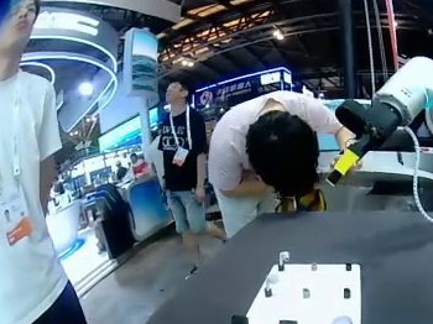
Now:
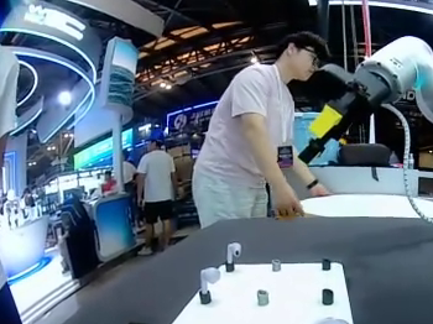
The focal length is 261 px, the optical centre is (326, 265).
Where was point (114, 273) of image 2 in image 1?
[151, 250]
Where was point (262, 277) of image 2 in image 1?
[304, 276]
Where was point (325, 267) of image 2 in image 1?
[348, 268]
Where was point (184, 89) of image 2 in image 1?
[207, 65]
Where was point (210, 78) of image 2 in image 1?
[233, 53]
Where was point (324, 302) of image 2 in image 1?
[345, 297]
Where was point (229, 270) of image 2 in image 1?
[281, 269]
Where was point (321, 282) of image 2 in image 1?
[343, 281]
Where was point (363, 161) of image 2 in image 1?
[389, 146]
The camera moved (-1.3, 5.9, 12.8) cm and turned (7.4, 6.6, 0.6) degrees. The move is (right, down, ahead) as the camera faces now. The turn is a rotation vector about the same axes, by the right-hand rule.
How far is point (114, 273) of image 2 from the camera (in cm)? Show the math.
Same point in image 1: (151, 250)
Lens distortion: too large to triangulate
Depth: about 214.2 cm
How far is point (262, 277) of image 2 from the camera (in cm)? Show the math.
Same point in image 1: (304, 276)
Lens distortion: small
Corrected for the turn = (304, 276) rotated by (-7.4, -6.6, -0.6) degrees = (273, 311)
Disparity in y = 311 - 277 = 34 px
Pixels from centre = 311 - 265 = 46 px
Depth = (focal length * move down - pixels from centre * move ahead) / disparity = (261 * 5.9 - 46 * 12.8) / 34 = (1539.9 - 588.8) / 34 = 951.1 / 34 = 28.0 cm
